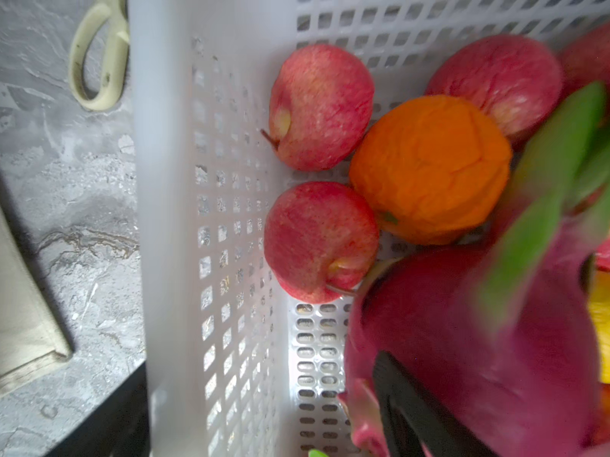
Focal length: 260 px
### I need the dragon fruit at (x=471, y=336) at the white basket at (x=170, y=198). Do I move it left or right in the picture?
left

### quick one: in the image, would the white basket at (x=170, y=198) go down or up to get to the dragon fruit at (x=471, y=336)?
down

